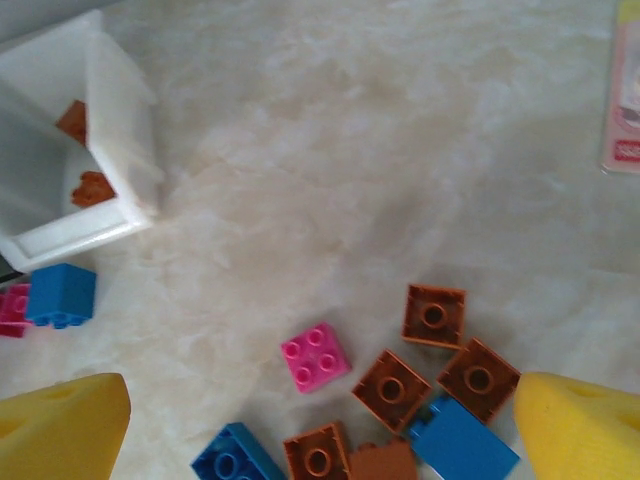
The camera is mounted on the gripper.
If this picture were rotated 90 degrees clockwise, which of the pink lego at (316, 360) or the blue lego at (234, 455) would be further left? the blue lego
Suppose the camera were aimed squarely at the blue brick at (63, 287). Which way, left or right, should it pan to center the brown lego at (478, 379)? right
To set a cup at the far left of the pair in the image, next to which object should it go, the blue lego at (234, 455) or the blue brick at (63, 287)? the blue brick
For a person facing the camera, which one is on their left, the brown lego at (478, 379) or the pink lego at (316, 360)? the brown lego
If I crop the image to keep only what lies right of the gripper, will the blue lego at (234, 455) still be in the crop? no
